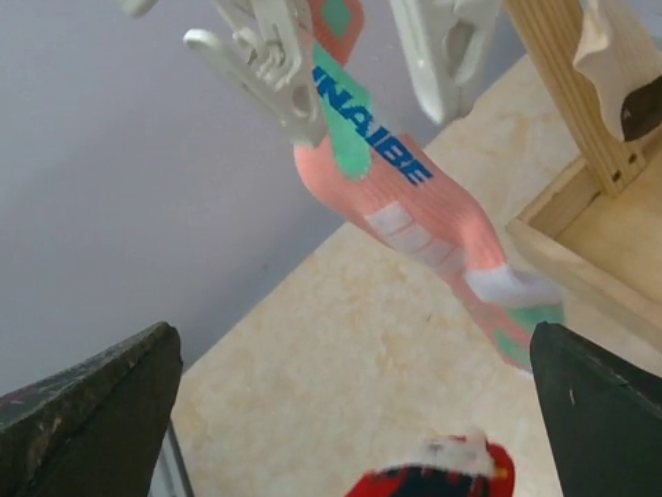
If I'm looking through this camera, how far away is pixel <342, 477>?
approximately 55.5cm
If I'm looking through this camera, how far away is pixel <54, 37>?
approximately 58.1cm
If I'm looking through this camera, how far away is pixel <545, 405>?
approximately 13.5cm
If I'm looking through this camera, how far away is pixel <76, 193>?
approximately 66.0cm
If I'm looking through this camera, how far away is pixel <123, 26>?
approximately 60.0cm
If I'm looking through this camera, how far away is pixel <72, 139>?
approximately 63.2cm
